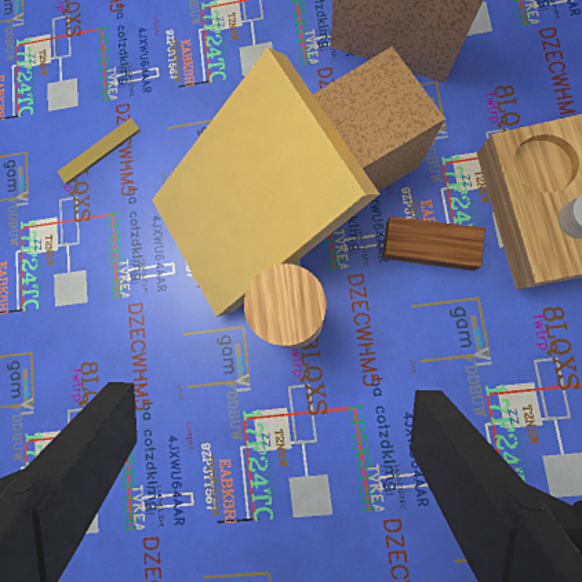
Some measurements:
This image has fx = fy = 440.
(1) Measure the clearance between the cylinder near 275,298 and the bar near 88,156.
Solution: 161 millimeters
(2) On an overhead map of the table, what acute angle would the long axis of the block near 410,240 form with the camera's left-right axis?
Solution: 9°
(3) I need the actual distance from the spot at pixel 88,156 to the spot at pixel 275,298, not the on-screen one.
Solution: 204 millimeters
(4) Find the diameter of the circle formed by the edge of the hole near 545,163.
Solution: 37 millimeters
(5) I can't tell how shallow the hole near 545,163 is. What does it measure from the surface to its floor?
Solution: 7 millimeters
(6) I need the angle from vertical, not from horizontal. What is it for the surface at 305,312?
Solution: 90°
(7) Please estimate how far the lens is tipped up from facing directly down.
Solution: 9°
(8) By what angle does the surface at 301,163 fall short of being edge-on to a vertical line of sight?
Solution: 54°
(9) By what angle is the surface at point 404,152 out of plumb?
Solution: 0°
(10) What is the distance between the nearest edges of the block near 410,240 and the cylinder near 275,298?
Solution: 51 millimeters
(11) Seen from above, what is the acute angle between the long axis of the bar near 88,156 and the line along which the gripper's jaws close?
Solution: 37°
